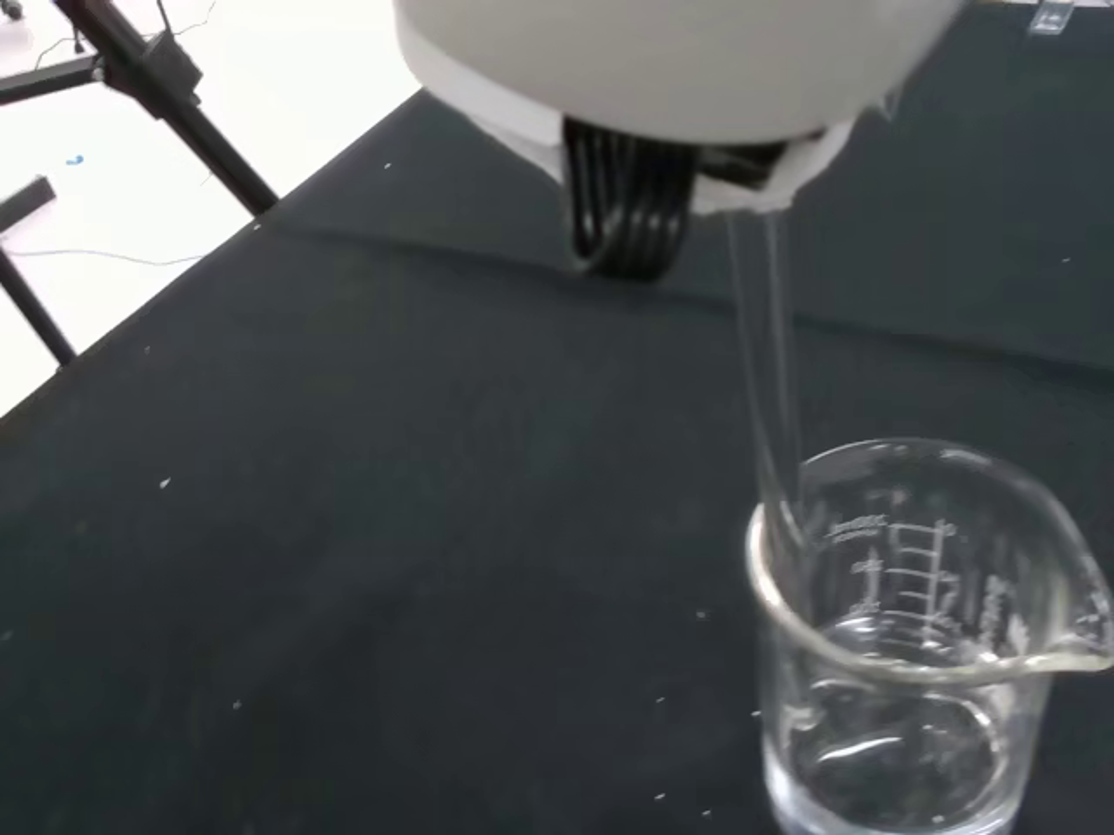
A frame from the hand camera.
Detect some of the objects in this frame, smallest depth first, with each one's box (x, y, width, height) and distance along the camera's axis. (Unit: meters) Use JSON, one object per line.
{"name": "clear glass beaker", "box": [747, 440, 367, 395], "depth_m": 0.271}
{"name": "black metal stand", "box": [0, 0, 278, 365], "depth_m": 0.555}

